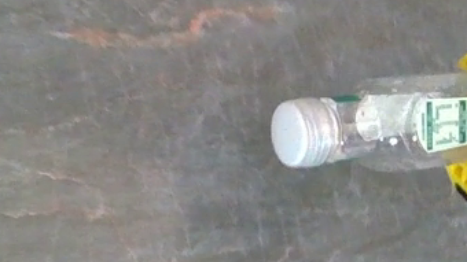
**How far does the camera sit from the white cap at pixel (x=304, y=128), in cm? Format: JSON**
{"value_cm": 30.8}

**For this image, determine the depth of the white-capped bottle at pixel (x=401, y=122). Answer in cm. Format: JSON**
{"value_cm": 31.5}

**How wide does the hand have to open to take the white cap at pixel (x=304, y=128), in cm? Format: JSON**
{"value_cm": 3.8}

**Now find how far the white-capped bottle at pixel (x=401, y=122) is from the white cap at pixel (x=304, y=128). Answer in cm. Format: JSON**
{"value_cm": 5.9}

